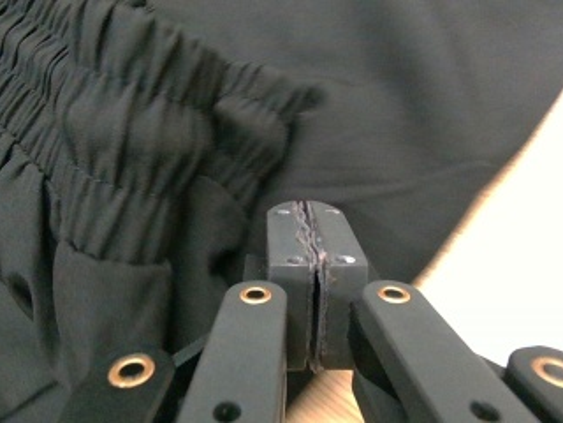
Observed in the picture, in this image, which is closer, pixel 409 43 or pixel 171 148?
pixel 171 148

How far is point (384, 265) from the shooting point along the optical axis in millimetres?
123

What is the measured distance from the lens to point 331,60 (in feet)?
0.585

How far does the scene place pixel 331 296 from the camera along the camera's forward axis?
0.079 meters

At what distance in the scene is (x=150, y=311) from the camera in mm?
113

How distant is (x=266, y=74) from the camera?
0.155m

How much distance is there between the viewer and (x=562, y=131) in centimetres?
12.3

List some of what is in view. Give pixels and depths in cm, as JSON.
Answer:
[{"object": "gathered waistband", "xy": [118, 133], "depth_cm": 10.4}]

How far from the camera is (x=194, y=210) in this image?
5.19 inches

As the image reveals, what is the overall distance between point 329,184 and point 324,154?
0.047ft

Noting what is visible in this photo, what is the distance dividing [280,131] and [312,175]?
2.1 cm

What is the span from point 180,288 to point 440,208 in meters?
0.089

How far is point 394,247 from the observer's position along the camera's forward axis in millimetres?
126

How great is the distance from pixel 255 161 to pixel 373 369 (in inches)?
3.80

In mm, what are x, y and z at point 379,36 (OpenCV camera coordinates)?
(44, -79, 173)

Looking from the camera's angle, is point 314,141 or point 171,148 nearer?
point 171,148

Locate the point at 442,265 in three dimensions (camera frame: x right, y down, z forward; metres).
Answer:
(0.047, 0.016, 0.112)
